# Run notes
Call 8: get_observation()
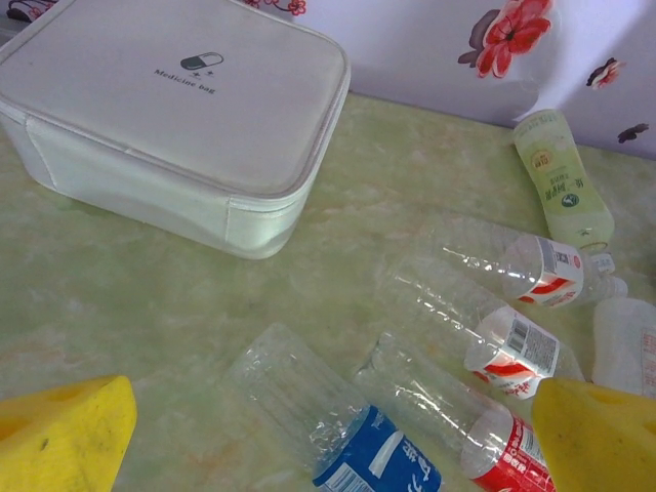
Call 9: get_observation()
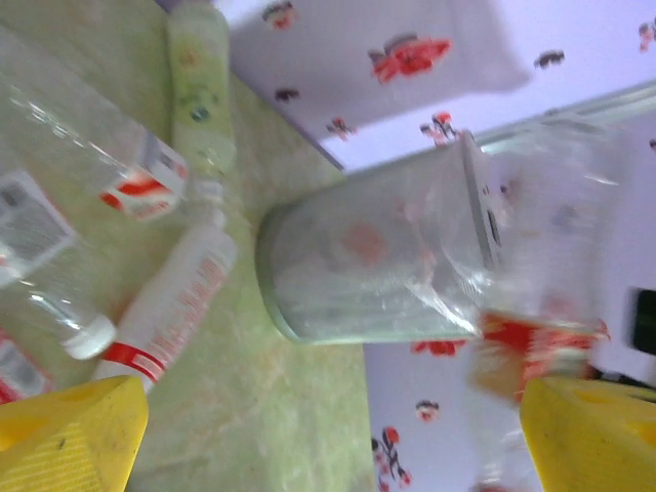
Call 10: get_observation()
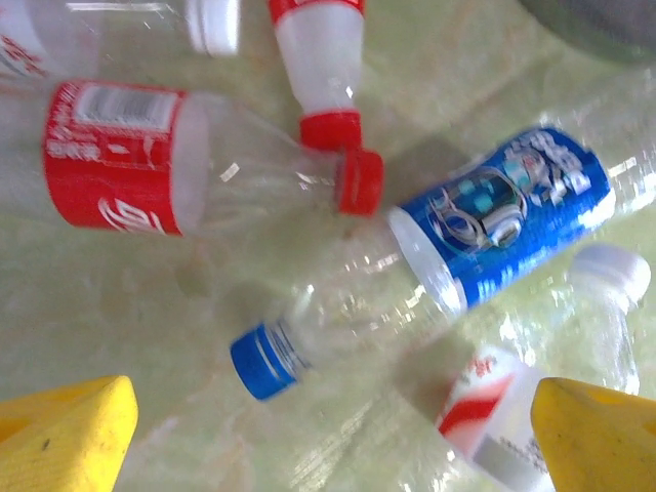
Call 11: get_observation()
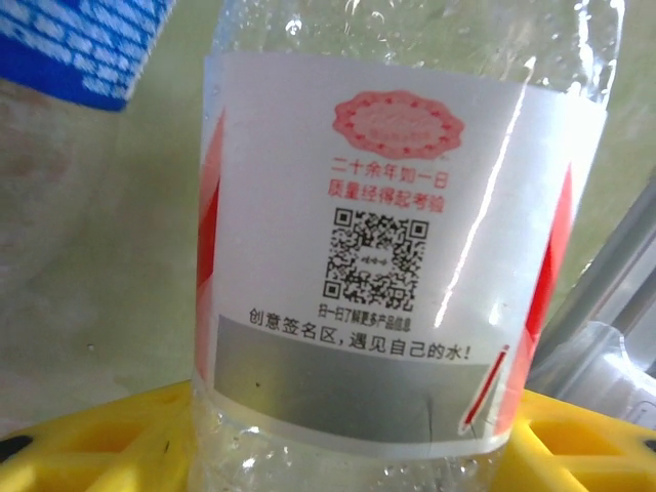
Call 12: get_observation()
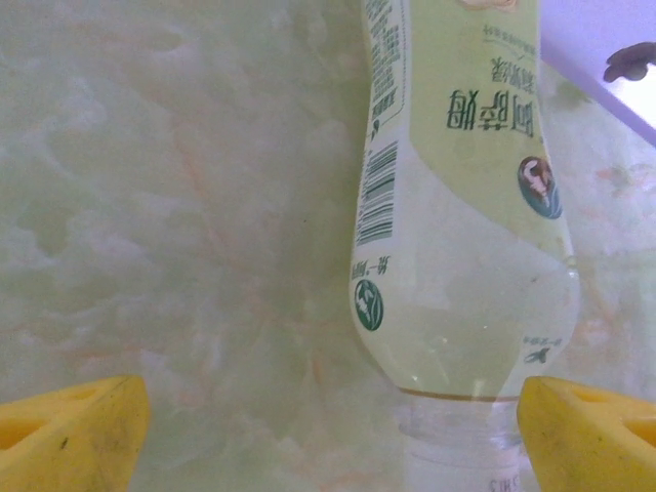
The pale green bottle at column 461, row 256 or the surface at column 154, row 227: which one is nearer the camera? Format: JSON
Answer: {"answer": "pale green bottle at column 461, row 256"}
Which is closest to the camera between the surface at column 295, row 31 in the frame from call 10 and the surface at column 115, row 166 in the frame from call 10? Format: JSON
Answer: {"answer": "surface at column 115, row 166 in the frame from call 10"}
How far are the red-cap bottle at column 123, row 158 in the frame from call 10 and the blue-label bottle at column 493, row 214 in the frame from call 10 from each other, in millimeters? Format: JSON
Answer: {"answer_mm": 142}
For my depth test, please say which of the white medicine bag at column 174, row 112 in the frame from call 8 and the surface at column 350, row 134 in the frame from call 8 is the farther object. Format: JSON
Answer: {"answer": "surface at column 350, row 134 in the frame from call 8"}
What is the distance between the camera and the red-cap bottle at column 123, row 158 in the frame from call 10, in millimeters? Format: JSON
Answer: {"answer_mm": 144}
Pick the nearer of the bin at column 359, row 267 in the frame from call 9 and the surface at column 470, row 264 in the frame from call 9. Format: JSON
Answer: {"answer": "surface at column 470, row 264 in the frame from call 9"}
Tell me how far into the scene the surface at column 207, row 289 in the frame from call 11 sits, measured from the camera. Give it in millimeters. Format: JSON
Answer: {"answer_mm": 63}
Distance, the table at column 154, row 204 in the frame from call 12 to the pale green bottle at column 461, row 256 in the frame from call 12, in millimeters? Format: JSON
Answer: {"answer_mm": 85}
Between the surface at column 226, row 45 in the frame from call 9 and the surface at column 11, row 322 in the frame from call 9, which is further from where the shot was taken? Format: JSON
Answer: {"answer": "surface at column 226, row 45 in the frame from call 9"}
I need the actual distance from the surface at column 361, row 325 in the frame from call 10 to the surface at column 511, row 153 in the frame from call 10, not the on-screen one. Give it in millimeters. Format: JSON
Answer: {"answer_mm": 105}
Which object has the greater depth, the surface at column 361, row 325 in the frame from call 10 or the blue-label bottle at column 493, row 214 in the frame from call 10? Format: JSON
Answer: {"answer": "surface at column 361, row 325 in the frame from call 10"}
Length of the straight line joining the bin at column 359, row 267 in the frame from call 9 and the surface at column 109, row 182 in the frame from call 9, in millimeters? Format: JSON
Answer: {"answer_mm": 266}
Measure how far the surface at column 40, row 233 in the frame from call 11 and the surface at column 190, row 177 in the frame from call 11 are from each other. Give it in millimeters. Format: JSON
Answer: {"answer_mm": 48}
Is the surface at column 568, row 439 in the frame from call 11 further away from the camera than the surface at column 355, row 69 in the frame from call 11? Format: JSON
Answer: {"answer": true}
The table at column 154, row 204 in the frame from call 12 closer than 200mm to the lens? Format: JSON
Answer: {"answer": true}
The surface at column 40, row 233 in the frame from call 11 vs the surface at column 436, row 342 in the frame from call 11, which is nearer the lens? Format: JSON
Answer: {"answer": "surface at column 436, row 342 in the frame from call 11"}
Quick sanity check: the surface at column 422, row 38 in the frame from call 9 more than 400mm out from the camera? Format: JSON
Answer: {"answer": true}
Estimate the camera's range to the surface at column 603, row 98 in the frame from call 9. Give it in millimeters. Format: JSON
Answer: {"answer_mm": 723}
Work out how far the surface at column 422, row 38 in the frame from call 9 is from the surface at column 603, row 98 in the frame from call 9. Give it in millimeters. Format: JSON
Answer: {"answer_mm": 399}
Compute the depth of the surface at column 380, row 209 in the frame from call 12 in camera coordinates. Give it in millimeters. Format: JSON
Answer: {"answer_mm": 110}
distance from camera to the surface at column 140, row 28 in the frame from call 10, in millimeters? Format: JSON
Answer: {"answer_mm": 206}
